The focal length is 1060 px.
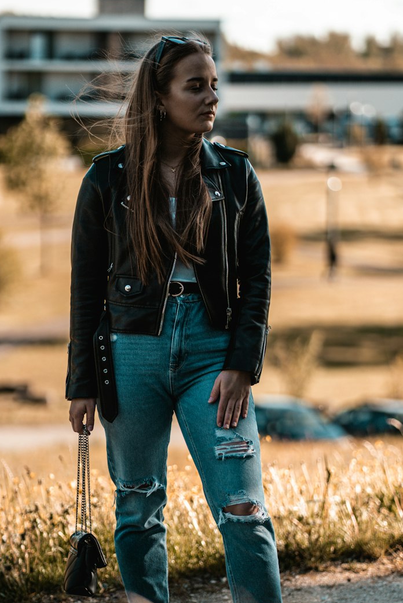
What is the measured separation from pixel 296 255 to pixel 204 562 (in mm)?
52525

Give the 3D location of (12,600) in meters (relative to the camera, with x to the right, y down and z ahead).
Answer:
(-0.73, 1.15, 4.03)

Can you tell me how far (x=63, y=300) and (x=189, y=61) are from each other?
43.8m

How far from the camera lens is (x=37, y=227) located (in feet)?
203

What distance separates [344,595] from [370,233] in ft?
196

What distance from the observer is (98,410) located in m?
3.37

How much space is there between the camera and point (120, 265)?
325 cm

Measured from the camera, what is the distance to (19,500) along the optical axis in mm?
4663

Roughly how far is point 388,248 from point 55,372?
30.4m

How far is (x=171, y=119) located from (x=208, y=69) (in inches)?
7.4

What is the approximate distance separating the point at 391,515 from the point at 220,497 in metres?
1.78

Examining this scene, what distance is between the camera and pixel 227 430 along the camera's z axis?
124 inches

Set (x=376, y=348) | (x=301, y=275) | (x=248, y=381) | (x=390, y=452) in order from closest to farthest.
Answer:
1. (x=248, y=381)
2. (x=390, y=452)
3. (x=376, y=348)
4. (x=301, y=275)

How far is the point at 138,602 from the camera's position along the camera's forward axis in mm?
3339

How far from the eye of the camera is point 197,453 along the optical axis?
3207 millimetres

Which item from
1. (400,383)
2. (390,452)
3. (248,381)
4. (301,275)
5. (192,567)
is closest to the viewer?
(248,381)

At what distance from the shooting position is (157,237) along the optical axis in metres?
3.18

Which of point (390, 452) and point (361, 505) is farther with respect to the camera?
point (390, 452)

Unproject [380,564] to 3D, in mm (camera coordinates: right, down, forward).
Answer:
(746, 1099, 4387)

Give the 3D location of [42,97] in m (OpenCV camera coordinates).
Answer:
(-10.60, -13.60, 71.76)

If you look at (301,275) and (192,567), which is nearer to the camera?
(192,567)

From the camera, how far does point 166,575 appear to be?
3.39m

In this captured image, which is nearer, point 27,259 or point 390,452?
point 390,452
